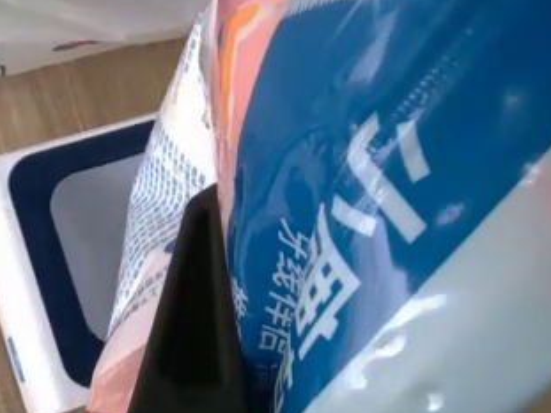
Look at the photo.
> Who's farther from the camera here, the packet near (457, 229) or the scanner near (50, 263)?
the scanner
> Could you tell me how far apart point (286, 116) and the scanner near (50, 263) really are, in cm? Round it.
14 centimeters
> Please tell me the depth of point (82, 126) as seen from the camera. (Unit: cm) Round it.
26 centimeters
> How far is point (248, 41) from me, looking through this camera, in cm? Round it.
8 centimeters
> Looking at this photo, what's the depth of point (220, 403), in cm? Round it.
7 centimeters
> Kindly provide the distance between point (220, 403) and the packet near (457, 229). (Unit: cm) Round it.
4 centimeters
